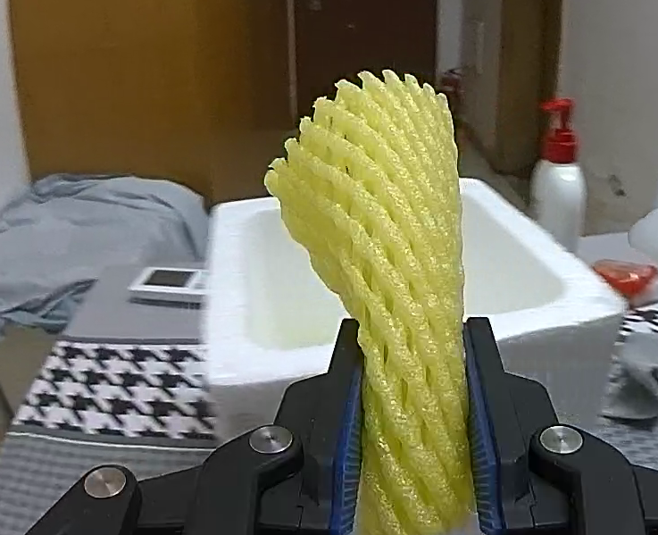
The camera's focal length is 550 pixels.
distance the white foam box at <499, 251> and the surface at <249, 325>
Roughly is fine. Say it as you would aloud. Answer: Fifteen centimetres
Assess if the white foam box at <499, 251> is at a larger distance from the camera than the surface at <96, 297>. Answer yes or no. Answer: No
What's the length of the vector from the surface at <65, 281> to the surface at <319, 424>? Roughly is fine. Say it as you would aloud. Answer: One hundred thirteen centimetres
Between the surface at <65, 281> and the surface at <521, 241>, what's closest to the camera? Answer: The surface at <521, 241>
